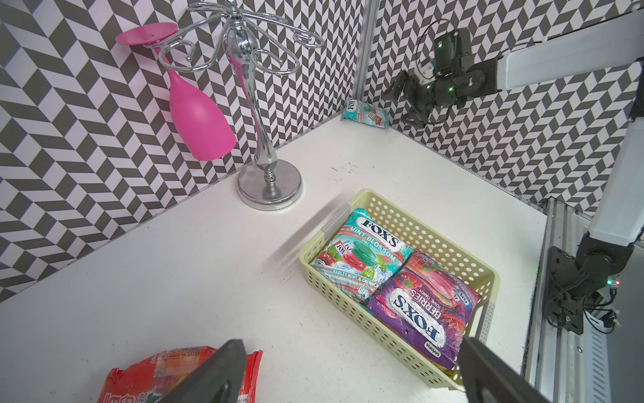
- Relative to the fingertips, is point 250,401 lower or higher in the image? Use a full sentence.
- In the image, point 250,401 appears lower than the fingertips.
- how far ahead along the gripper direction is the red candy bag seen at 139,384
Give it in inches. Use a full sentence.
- Along the gripper's pointing direction, the red candy bag seen at 139,384 lies ahead of the fingertips by 3.5 inches.
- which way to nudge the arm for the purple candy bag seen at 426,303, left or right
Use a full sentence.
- For alignment with the purple candy bag seen at 426,303, the direction of travel is right.
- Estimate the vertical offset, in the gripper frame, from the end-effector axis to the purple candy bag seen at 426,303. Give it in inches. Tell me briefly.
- Go 7.2 inches down.
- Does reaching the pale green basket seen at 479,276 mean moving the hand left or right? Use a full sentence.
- The side of the gripper that the pale green basket seen at 479,276 is on is the right.
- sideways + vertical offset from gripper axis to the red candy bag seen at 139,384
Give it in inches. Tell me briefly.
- The gripper should go 9.2 inches left and 7.6 inches down.
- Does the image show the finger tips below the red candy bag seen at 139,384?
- No.
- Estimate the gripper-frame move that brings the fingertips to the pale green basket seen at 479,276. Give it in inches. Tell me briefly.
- Shift 10.0 inches right, 7.5 inches down and 10.2 inches forward.
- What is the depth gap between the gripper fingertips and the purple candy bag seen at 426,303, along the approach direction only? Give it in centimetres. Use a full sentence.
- Counting only the direction the gripper points, the purple candy bag seen at 426,303 is ahead of the jaw tips by 19.1 centimetres.
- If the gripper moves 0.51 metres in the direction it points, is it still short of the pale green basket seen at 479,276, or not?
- no
